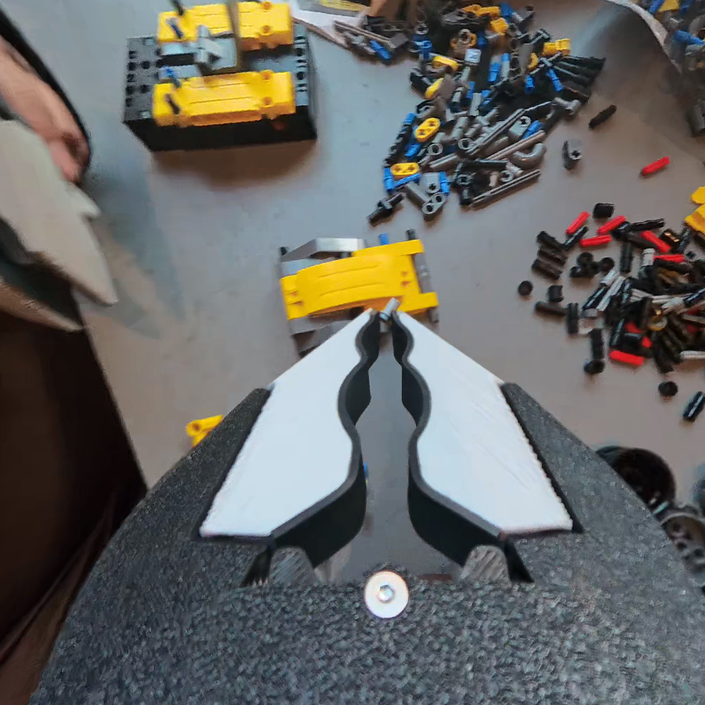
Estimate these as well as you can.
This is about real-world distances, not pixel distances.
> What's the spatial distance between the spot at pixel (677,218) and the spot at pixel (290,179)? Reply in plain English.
As the crow flies, the spot at pixel (677,218) to the spot at pixel (290,179) is 8.9in.
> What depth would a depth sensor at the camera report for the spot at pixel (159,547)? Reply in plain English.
In camera coordinates, the spot at pixel (159,547) has a depth of 2.5in.
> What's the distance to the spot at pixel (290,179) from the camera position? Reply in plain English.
The camera depth at the spot at pixel (290,179) is 9.2in.
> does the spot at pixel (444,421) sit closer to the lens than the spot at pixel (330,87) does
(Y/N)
Y
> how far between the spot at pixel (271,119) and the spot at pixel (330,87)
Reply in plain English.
The straight-line distance between the spot at pixel (271,119) and the spot at pixel (330,87) is 2.1in.
